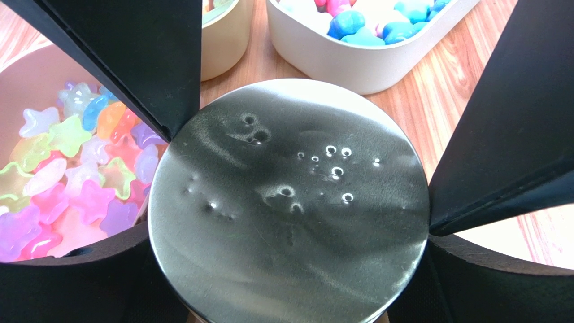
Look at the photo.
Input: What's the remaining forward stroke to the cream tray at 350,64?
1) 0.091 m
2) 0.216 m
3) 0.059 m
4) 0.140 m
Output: 3) 0.059 m
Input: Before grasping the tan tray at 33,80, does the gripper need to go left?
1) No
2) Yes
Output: 2) Yes
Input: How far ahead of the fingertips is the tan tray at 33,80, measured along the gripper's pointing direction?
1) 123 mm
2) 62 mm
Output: 2) 62 mm
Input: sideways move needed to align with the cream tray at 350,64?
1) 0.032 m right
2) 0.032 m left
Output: 1) 0.032 m right
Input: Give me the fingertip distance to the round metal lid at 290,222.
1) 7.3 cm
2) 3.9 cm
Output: 1) 7.3 cm
